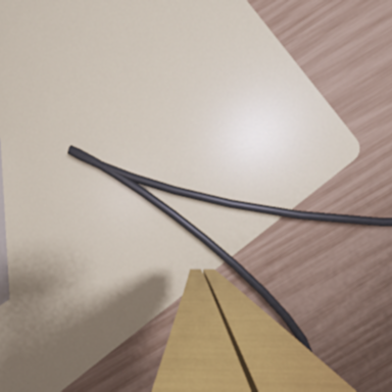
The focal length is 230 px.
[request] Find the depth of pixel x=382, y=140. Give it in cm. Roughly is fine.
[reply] I'd say 19 cm.
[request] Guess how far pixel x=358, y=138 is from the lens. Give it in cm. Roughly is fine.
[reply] 19 cm, roughly.
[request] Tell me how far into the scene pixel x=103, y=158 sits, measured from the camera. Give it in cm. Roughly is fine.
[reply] I'd say 17 cm.
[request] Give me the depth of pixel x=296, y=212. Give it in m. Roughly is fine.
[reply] The camera is 0.18 m from pixel x=296, y=212.
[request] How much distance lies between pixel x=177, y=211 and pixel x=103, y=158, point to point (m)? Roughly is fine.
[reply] It comes to 0.07 m.
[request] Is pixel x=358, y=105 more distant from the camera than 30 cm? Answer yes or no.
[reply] No.
